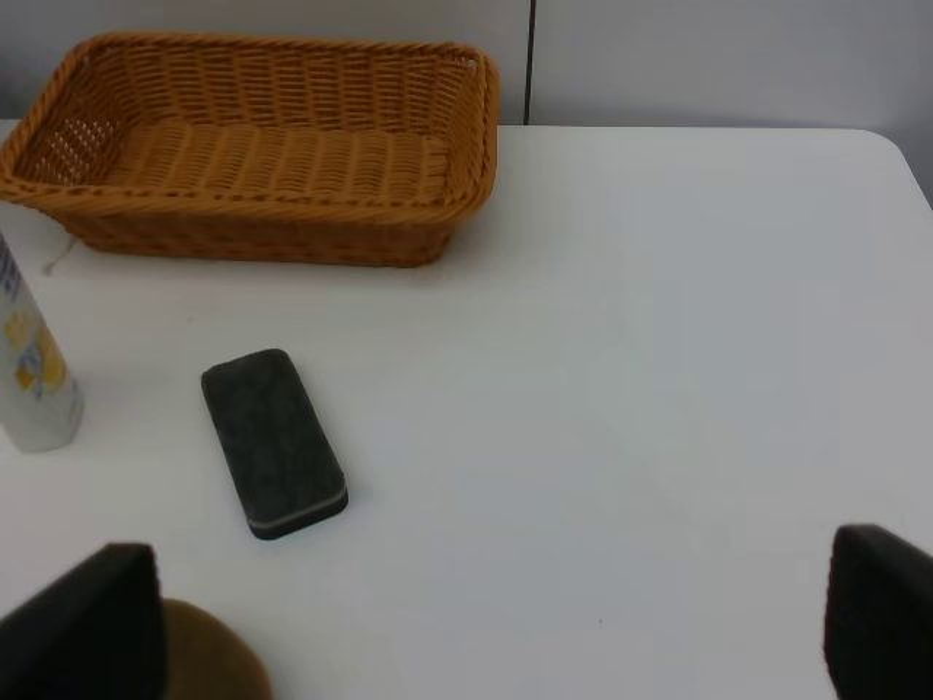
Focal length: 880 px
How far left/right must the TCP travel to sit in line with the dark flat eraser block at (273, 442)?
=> Probably 10.0 centimetres left.
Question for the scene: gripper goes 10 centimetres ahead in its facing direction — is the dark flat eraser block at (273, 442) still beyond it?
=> Yes
